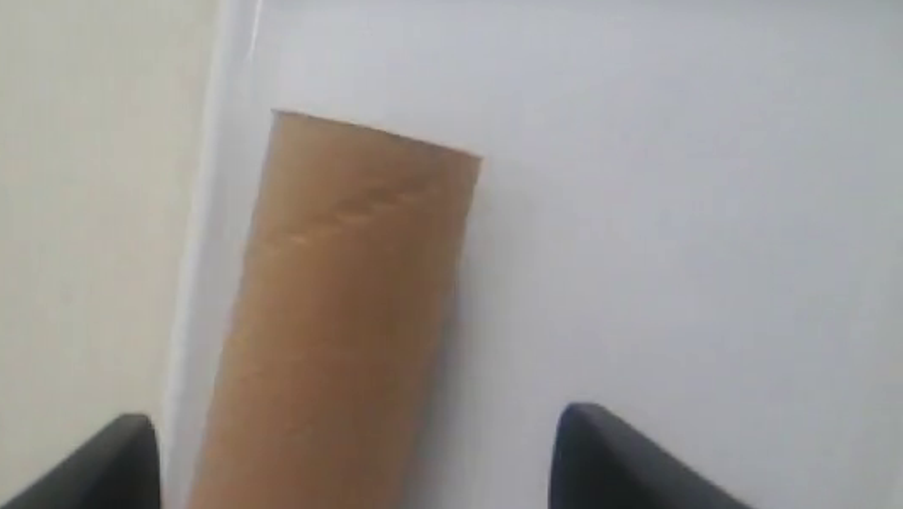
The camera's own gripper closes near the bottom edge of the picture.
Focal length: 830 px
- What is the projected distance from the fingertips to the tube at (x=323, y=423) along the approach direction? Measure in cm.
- Approx. 4.2 cm.
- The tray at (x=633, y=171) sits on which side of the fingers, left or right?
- right
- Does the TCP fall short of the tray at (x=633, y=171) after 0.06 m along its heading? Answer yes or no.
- Yes
